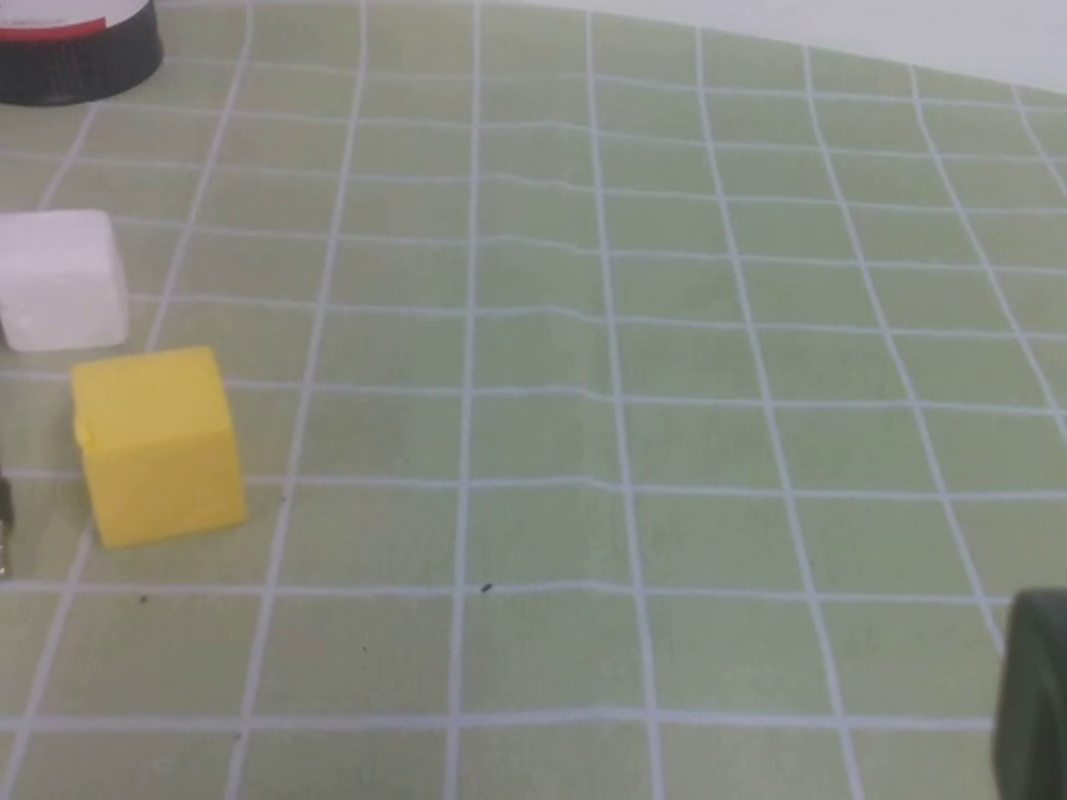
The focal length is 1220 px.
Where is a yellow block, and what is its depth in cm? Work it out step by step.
Pixel: (155, 442)
Edges: (141, 355), (172, 536)
Apparent size = √((172 − 141)² + (536 − 355)²) = 184 px
Actual size ≈ 4.8 cm
Distance = focal length × actual size ÷ apparent size = 1220 × 4.8 ÷ 184 = 31.8 cm
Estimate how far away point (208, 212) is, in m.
0.440
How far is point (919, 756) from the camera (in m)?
0.309
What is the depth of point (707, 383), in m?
0.407
